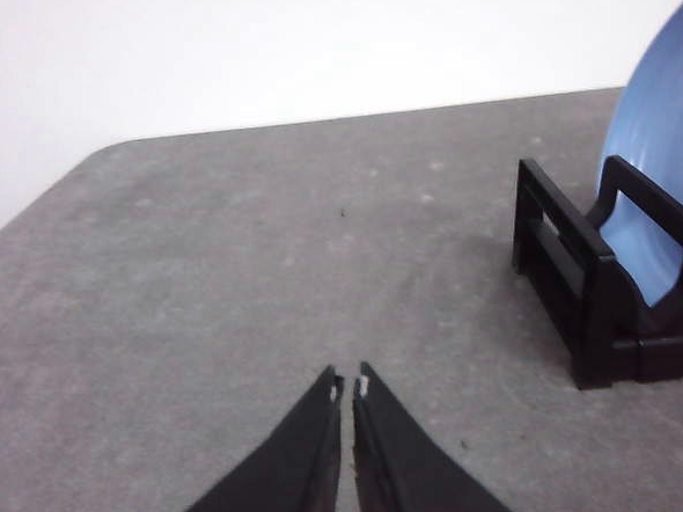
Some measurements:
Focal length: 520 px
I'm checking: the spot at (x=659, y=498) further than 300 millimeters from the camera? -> no
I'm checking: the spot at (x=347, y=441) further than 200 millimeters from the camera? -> no
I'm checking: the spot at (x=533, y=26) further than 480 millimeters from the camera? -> yes
